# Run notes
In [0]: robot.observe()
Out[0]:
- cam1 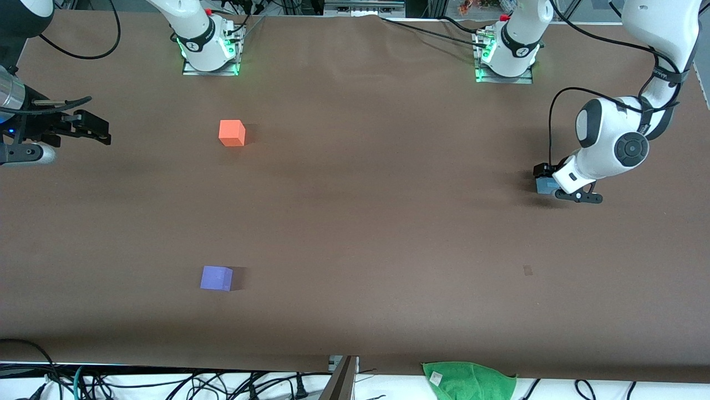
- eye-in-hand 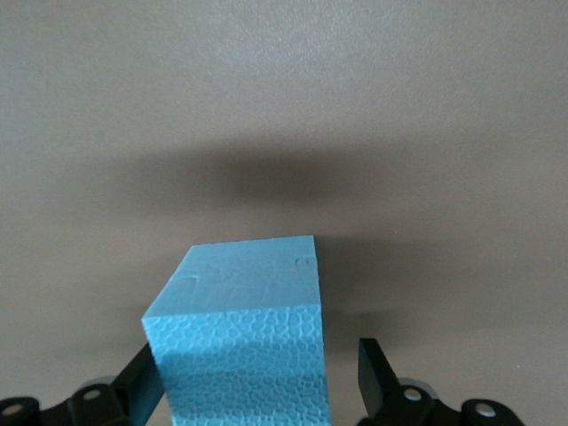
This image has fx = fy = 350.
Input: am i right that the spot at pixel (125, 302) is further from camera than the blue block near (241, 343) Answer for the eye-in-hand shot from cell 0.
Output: Yes
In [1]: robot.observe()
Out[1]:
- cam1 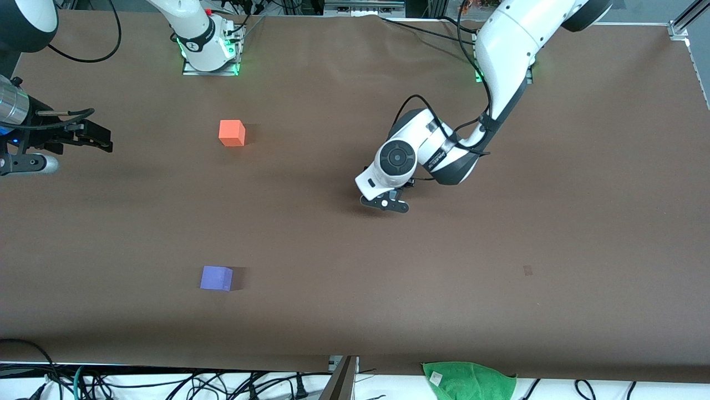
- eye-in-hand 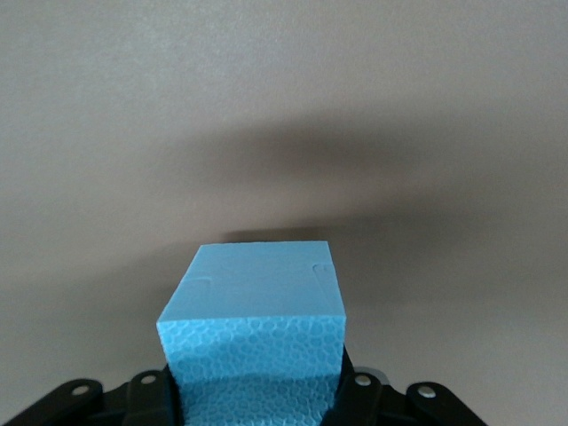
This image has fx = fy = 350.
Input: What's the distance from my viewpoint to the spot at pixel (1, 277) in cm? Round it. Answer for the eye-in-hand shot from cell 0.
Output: Roughly 17 centimeters
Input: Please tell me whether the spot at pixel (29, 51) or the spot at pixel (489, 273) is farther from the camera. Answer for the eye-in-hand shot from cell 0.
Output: The spot at pixel (489, 273)
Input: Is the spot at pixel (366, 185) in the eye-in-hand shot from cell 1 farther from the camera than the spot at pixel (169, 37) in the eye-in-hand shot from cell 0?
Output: Yes
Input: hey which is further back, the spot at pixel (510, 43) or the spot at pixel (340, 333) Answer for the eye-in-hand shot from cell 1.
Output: The spot at pixel (510, 43)
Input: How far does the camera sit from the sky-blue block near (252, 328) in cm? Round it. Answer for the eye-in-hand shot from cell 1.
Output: Roughly 10 centimeters
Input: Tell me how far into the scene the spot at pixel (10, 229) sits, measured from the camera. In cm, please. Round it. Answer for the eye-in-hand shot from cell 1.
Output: Roughly 18 centimeters
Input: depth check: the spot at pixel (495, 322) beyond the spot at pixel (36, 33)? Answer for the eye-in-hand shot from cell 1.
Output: Yes
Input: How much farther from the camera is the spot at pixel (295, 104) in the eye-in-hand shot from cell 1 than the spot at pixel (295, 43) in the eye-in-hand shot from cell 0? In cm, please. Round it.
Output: 4 centimeters
